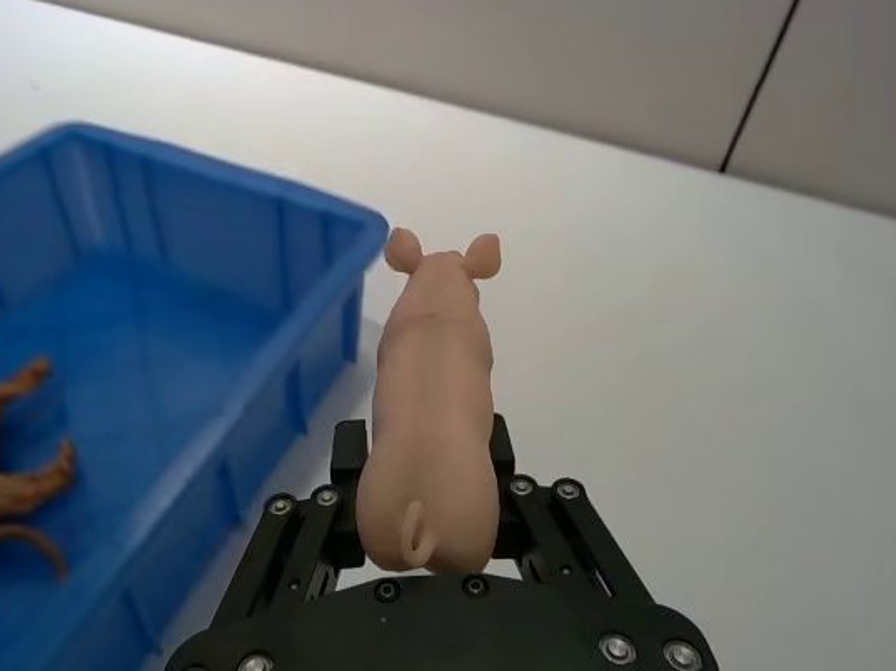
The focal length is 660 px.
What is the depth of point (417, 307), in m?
0.16
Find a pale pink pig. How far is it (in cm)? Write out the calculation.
Pixel: (432, 354)
Edge pixels: (374, 399), (492, 405)
Size in pixels = √((492 − 374)² + (405 − 399)²) = 118 px
Actual size ≈ 2.7 cm
Distance from the camera = focal length × actual size / size in pixels = 660 × 2.7 / 118 = 15.1 cm
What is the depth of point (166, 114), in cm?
48.1
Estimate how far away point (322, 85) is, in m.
0.54
